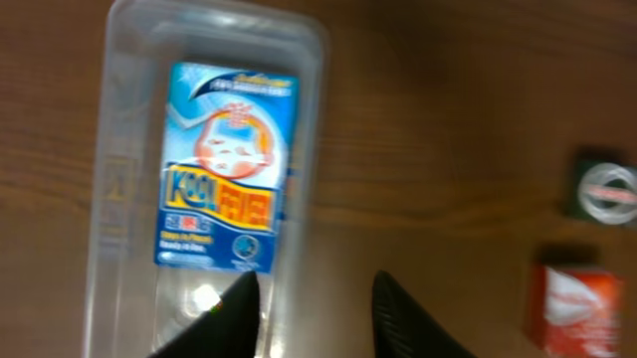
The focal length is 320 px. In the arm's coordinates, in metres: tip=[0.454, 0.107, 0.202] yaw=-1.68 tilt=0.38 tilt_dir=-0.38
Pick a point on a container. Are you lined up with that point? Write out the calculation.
Container: pixel (249, 39)
Spot straight below the gripper: (292, 200)
Gap right in the image ≈ -0.040 m
Gap up in the image ≈ 0.150 m
Image right, in the arm's axes = (cos(yaw), sin(yaw)) = (cos(-1.68), sin(-1.68)) = (-0.109, -0.994)
Image up, in the arm's axes = (-sin(yaw), cos(yaw)) = (0.994, -0.109)
Move = gap right · image right + gap up · image up = -0.040 · (-0.109, -0.994) + 0.150 · (0.994, -0.109) = (0.153, 0.023) m
New position = tip + move = (0.454, 0.107) + (0.153, 0.023) = (0.607, 0.130) m
Distance to move = √(0.153² + 0.023²) = 0.155 m
Lined up (within 0.02 m)? 0.155 ≥ 0.02, so no
